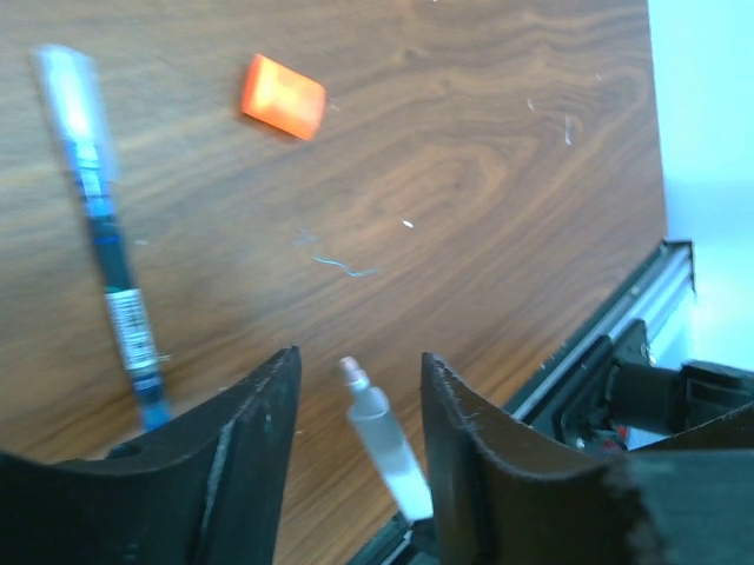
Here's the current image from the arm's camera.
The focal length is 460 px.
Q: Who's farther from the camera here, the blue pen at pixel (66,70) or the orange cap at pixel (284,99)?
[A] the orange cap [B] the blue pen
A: [A]
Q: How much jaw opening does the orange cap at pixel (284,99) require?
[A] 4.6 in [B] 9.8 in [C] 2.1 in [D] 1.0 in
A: [D]
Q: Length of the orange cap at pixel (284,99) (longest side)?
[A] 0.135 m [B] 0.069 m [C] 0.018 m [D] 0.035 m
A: [D]
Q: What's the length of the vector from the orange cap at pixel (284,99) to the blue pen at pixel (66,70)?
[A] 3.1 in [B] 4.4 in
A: [A]
